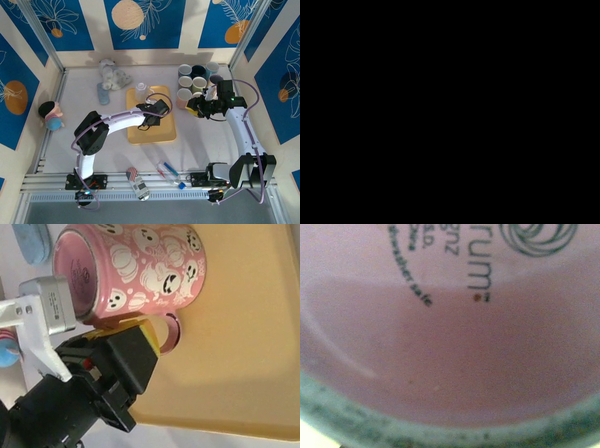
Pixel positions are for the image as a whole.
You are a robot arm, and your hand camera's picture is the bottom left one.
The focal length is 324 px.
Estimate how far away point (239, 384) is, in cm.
30.0
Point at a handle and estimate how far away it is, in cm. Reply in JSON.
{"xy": [170, 333], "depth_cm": 34.7}
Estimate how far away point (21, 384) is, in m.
0.869
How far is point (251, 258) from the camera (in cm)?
26.3
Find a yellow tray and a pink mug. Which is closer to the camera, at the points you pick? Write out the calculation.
Yellow tray: at (259, 343), depth ≈ 27.5 cm
Pink mug: at (135, 269), depth ≈ 24.6 cm
Comparison: 24.6 < 27.5
Answer: pink mug
